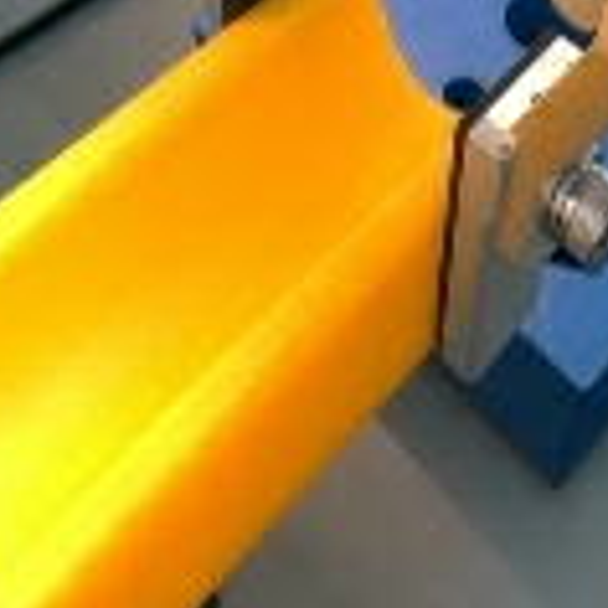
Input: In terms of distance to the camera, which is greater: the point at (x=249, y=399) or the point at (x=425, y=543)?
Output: point at (x=425, y=543)
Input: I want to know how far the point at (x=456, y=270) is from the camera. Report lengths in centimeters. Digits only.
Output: 13.4
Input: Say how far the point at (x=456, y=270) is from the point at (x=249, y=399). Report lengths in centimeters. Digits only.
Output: 3.9
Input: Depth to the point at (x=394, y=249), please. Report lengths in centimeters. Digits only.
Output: 13.4
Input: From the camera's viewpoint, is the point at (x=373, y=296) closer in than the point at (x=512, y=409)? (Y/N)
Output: Y
